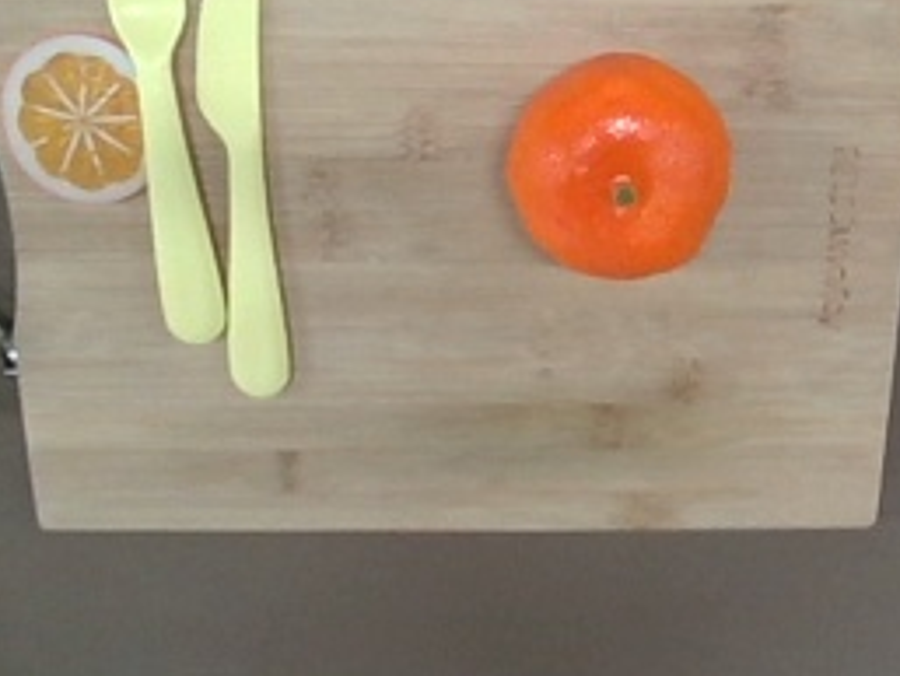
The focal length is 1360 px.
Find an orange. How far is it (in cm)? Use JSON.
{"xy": [614, 169], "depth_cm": 43.4}
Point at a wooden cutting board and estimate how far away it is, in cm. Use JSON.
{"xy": [485, 387], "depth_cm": 51.5}
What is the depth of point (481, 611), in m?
0.560
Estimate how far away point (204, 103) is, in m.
0.468
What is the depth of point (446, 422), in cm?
51.9
